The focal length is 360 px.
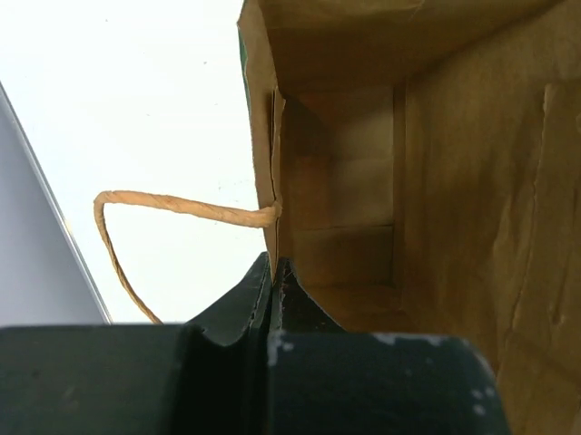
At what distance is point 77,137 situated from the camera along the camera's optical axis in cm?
46.5

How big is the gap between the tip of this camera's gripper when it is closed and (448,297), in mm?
137

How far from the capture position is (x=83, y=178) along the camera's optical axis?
0.478 m

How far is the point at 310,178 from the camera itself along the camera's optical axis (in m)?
0.342

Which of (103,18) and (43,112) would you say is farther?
(43,112)

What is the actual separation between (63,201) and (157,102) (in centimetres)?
21.2

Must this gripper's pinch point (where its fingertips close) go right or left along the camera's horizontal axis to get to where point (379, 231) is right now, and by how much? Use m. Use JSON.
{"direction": "right", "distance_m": 0.089}

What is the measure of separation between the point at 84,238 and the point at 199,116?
252 mm

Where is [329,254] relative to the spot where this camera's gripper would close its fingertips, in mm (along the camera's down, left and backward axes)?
(15, -45, -203)

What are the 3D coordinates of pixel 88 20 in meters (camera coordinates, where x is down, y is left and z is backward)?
(-0.241, 0.239, -0.421)

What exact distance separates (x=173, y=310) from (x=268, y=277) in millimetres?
414

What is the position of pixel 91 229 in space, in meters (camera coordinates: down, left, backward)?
(0.011, 0.275, -0.494)

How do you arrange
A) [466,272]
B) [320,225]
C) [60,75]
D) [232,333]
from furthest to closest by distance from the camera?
1. [60,75]
2. [320,225]
3. [466,272]
4. [232,333]

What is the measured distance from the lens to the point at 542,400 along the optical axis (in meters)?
0.155

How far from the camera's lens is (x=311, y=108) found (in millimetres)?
322

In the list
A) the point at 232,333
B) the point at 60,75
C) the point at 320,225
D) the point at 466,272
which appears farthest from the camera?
the point at 60,75

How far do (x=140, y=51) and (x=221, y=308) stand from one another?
421 mm

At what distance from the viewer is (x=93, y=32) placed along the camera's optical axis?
0.423 metres

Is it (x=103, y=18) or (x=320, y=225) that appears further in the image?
(x=103, y=18)

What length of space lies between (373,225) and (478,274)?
140mm

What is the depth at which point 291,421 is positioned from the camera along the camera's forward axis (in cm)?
2.9

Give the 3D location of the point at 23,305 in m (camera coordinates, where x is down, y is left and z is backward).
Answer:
(0.114, 0.359, -0.476)

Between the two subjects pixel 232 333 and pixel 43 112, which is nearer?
pixel 232 333

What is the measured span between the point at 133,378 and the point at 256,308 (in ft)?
0.193

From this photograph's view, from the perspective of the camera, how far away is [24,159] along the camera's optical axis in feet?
1.757

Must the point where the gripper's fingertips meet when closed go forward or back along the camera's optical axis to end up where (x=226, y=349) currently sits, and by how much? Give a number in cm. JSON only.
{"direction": "back", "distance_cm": 10.7}

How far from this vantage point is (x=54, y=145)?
0.478 meters
